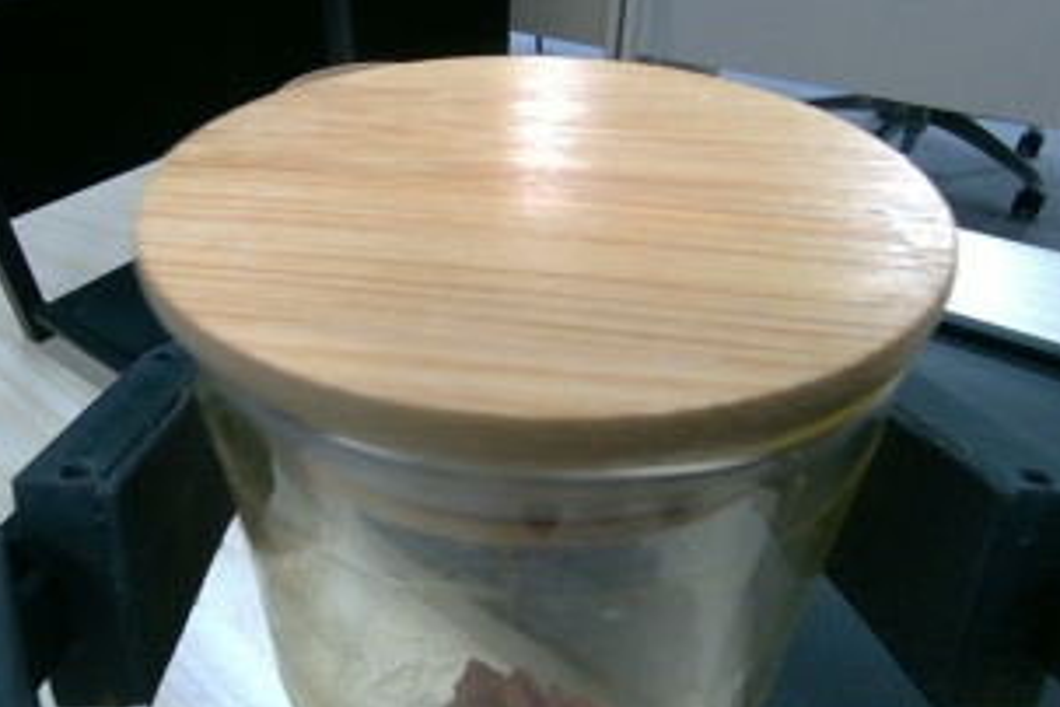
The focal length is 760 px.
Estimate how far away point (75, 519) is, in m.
0.066
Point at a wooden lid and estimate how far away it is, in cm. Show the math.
Pixel: (547, 264)
Endpoints: (138, 262), (953, 262)
Size in the image = 953 - 138 = 815 px
True size ≈ 6.0 cm
Distance = focal length * true size / size in the image = 760 * 6.0 / 815 = 5.6 cm
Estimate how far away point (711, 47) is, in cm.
156.7
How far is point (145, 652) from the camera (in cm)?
7.2
